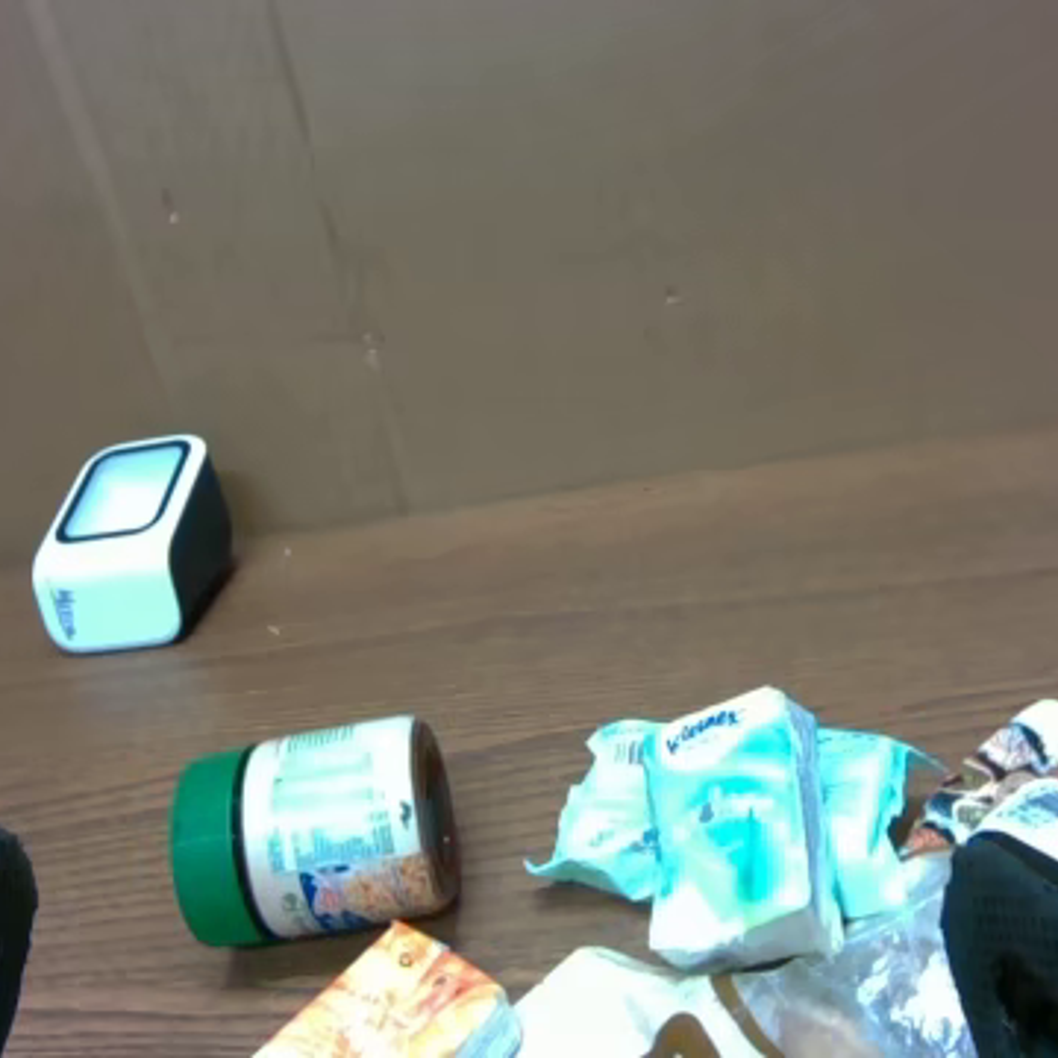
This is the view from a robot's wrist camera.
> Would the scanner go between two walls 6.5 inches apart?
yes
> Checking: how far is the scanner from my camera right now? I need it in inches. Answer in a sentence.
From the lens, the scanner is about 21.4 inches away.
> Distance of the jar at pixel x=310, y=830 relative to the scanner at pixel x=130, y=545? I need it in inches. Answer in a sentence.
distance from the scanner to the jar is roughly 11.7 inches
